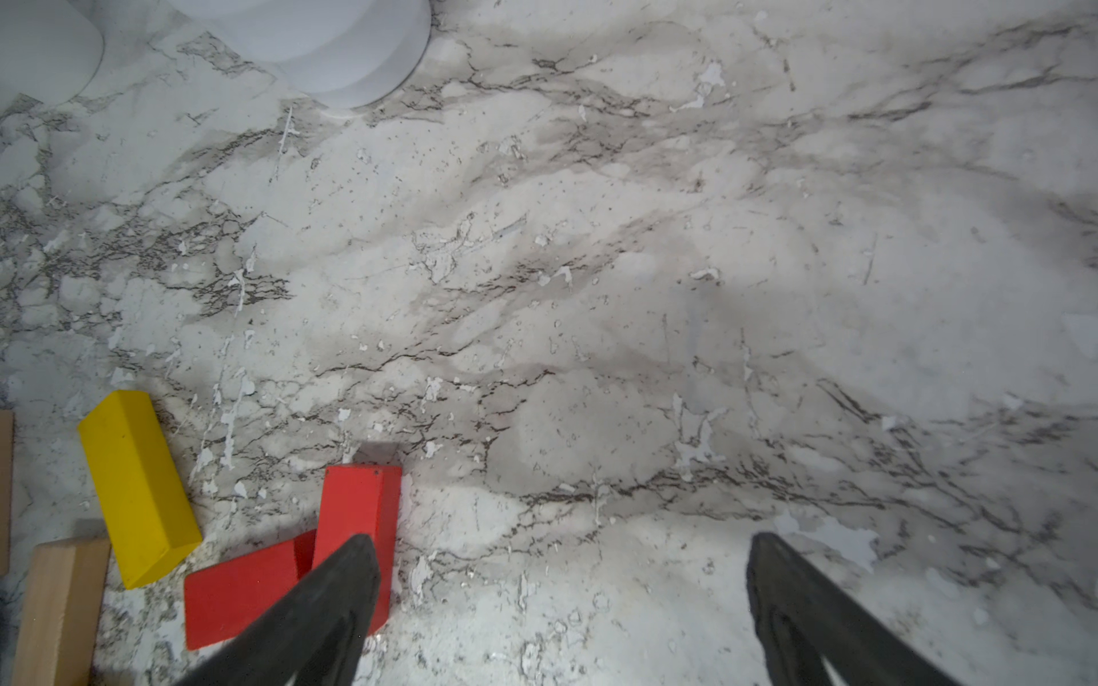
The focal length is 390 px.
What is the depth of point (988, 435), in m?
0.134
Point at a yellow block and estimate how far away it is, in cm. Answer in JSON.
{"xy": [143, 498], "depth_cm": 18.6}
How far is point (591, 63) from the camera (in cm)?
19.7
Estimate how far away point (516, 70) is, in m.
0.207
